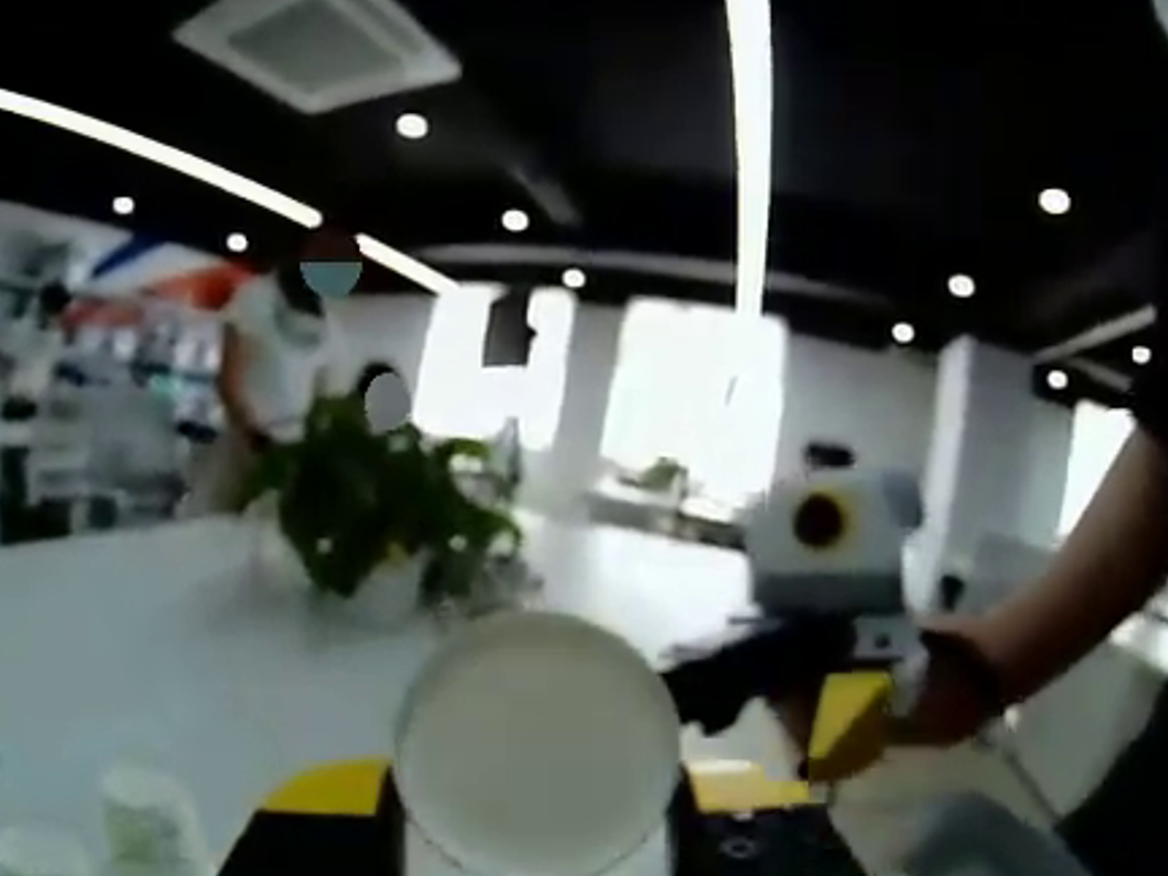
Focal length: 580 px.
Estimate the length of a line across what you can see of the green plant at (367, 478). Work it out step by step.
True span ≈ 33.8 cm
Edge pixels: (311, 411), (464, 593)
Apparent span = √((464 − 311)² + (593 − 411)²) = 238 px
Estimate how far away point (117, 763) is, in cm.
34.8
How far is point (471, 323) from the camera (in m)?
5.75
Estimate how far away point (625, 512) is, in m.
3.25
